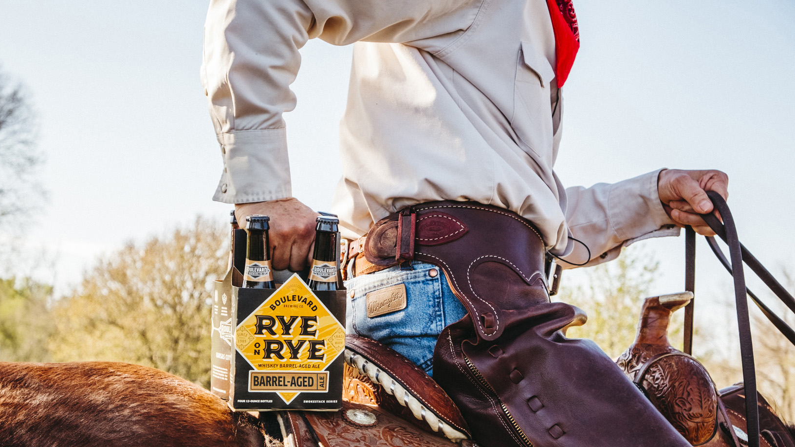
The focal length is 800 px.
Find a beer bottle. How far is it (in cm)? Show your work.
Pixel: (325, 256)
Edge pixels: (323, 289), (327, 216)
Span in the image = √((327 − 323)² + (289 − 216)²) = 73 px
Real span ≈ 8.5 cm
Distance = focal length × real span ÷ span in the image = 800 × 8.5 ÷ 73 = 93.2 cm
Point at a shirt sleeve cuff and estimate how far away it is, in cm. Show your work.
Pixel: (253, 166)
Edge pixels: (234, 202), (273, 128)
Span in the image = √((273 − 234)² + (202 − 128)²) = 84 px
Real span ≈ 10.2 cm
Distance = focal length × real span ÷ span in the image = 800 × 10.2 ÷ 84 = 97.1 cm
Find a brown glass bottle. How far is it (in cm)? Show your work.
Pixel: (258, 254)
Edge pixels: (258, 214), (258, 288)
Span in the image = 288 − 214 = 74 px
Real span ≈ 8.3 cm
Distance = focal length × real span ÷ span in the image = 800 × 8.3 ÷ 74 = 89.7 cm
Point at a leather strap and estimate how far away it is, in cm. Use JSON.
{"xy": [743, 325], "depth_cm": 114.1}
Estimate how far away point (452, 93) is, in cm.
107.7
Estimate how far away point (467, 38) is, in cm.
107.3
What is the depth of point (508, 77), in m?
1.087
